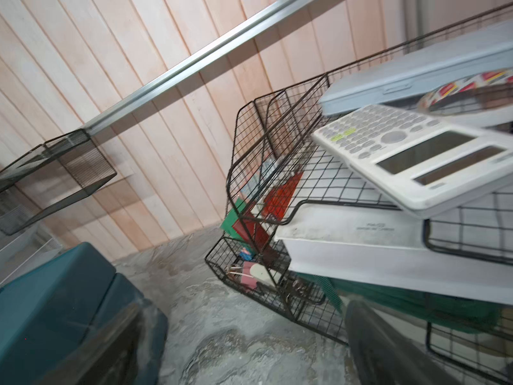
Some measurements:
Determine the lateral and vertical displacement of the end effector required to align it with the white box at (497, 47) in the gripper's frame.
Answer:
9.1 inches to the right and 4.3 inches up
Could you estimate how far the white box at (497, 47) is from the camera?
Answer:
7.9 inches
